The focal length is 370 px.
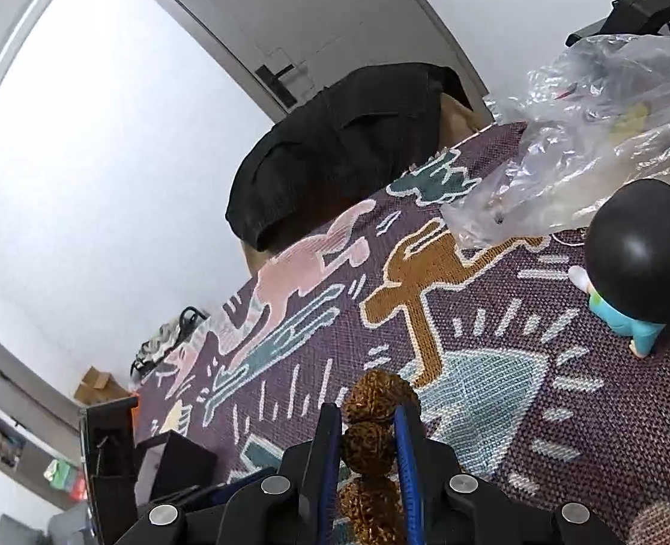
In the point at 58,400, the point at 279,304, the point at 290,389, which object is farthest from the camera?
the point at 58,400

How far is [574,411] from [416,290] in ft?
0.594

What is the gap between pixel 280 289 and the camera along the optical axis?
1.678 ft

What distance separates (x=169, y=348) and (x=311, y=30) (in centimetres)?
176.1

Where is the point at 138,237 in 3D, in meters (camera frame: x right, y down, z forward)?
(-1.073, -0.217, 1.818)

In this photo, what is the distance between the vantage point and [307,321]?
0.411 metres

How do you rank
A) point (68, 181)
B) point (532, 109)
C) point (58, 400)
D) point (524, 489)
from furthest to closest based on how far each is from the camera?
point (58, 400) → point (68, 181) → point (532, 109) → point (524, 489)

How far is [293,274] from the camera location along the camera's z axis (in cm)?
50.9

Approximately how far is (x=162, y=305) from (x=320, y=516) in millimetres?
2224

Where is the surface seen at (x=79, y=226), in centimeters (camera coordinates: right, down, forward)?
(-145.8, -30.8, 173.9)

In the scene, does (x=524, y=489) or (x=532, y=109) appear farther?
(x=532, y=109)

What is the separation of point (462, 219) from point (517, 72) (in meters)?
1.227

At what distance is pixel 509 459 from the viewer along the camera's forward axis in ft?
0.521

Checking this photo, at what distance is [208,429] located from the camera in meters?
0.397

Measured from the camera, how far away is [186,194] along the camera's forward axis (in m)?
1.735

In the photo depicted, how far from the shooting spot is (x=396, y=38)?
1.413 metres

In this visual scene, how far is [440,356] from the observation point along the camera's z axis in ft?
0.810

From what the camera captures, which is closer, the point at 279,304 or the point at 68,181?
the point at 279,304

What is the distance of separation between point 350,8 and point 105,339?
238.7 cm

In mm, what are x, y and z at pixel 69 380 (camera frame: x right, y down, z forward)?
(-2141, 758, 2296)

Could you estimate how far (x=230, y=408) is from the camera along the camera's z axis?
39.2 cm

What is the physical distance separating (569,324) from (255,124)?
5.442 ft

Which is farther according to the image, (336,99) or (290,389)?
(336,99)
